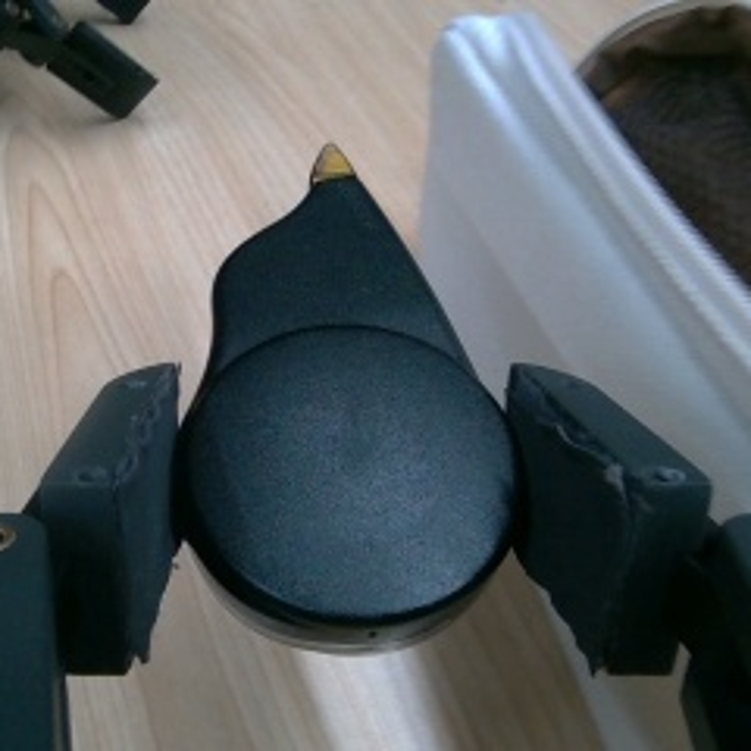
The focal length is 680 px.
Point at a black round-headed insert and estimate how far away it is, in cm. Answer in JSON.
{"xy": [348, 449], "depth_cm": 8.3}
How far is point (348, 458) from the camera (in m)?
0.083
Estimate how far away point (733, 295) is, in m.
0.103
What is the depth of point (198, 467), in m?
0.082
